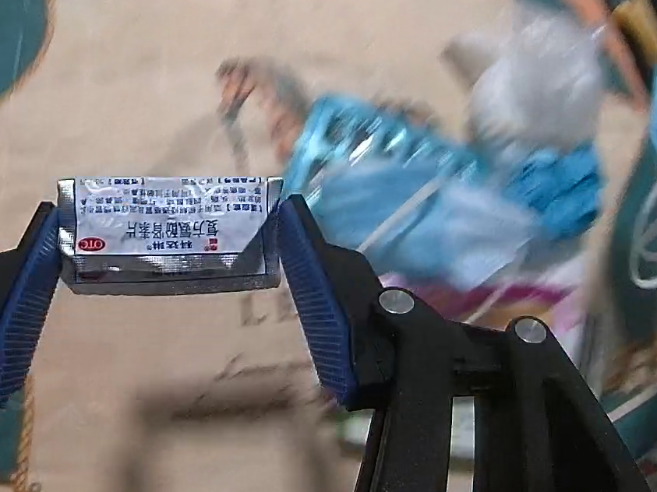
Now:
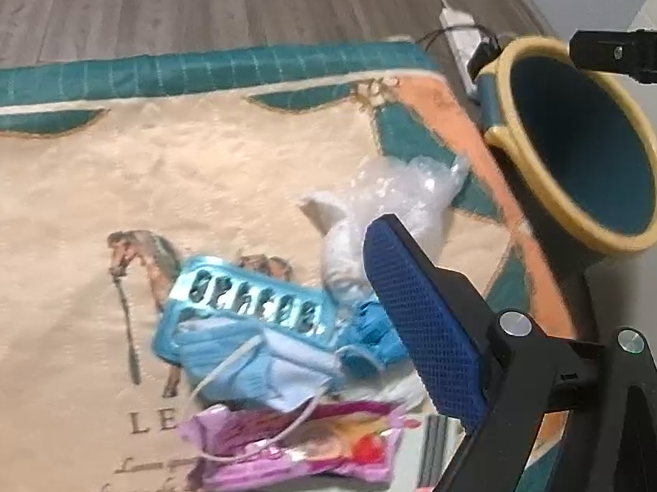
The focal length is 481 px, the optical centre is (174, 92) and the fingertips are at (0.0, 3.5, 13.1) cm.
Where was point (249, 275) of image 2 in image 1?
[390, 122]
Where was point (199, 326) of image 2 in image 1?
[346, 173]
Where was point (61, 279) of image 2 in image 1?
[160, 116]
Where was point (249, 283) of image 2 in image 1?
[392, 131]
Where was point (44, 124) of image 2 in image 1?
out of view
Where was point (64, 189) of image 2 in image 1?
[163, 12]
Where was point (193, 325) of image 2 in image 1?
[336, 173]
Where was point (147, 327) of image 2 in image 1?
[267, 179]
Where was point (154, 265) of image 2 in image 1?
[276, 103]
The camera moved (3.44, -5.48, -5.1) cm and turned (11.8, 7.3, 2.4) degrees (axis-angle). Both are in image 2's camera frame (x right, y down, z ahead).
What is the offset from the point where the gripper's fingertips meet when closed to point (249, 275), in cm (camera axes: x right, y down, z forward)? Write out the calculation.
Match in image 1: (390, 122)
Lens distortion: too large to triangulate
Depth by eye ≈ 27.2 cm
Right of the camera ≈ 4.5 cm
Down from the camera ≈ 11.0 cm
Offset = (right, down, depth) - fingertips = (4.5, 11.0, 27.2) - (0.0, 3.5, 13.1) = (4.5, 7.5, 14.1) cm
Would closing now pinch that exact spot? no
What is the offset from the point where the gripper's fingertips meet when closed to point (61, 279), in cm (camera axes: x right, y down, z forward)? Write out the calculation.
Match in image 1: (160, 116)
Lens distortion: too large to triangulate
Depth by eye ≈ 27.1 cm
Right of the camera ≈ -6.9 cm
Down from the camera ≈ 11.3 cm
Offset = (right, down, depth) - fingertips = (-6.9, 11.3, 27.1) - (0.0, 3.5, 13.1) = (-6.9, 7.8, 14.0) cm
Would closing now pinch that exact spot? no
